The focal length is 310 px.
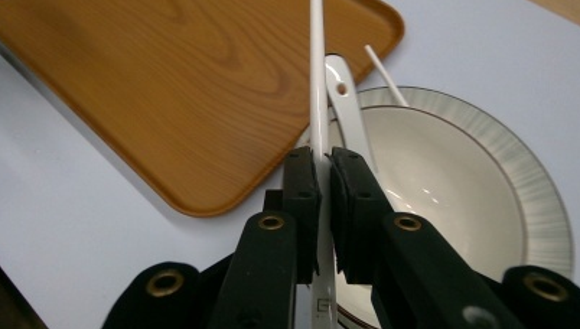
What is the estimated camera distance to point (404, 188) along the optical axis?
202 millimetres

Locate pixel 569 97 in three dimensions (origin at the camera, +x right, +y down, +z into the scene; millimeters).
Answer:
(251, -60, 276)

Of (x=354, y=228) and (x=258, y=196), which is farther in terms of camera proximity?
(x=258, y=196)

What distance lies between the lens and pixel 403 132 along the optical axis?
181 millimetres

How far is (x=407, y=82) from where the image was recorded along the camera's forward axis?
0.898ft

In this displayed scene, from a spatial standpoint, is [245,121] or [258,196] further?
[245,121]

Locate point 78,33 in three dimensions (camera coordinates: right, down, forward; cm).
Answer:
(-18.8, -11.6, 27.8)

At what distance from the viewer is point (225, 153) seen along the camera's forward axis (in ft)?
0.768

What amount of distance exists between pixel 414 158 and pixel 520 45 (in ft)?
0.704

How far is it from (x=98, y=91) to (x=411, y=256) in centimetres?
27.3

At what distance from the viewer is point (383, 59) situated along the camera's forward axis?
0.281 meters

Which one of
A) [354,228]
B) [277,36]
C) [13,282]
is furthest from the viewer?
[277,36]

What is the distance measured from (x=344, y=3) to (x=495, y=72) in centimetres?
15.7

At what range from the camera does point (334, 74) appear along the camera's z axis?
16.4 centimetres

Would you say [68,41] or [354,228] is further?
[68,41]

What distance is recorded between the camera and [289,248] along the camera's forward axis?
0.062m

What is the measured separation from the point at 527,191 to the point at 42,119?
355 millimetres

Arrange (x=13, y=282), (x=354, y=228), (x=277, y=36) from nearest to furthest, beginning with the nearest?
(x=354, y=228), (x=13, y=282), (x=277, y=36)

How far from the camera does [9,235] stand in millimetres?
206

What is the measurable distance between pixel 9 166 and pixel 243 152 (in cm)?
16.7

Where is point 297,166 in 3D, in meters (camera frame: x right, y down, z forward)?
(0.002, 0.001, 0.091)

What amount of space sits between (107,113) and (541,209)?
0.315 meters

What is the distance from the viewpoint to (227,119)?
247mm
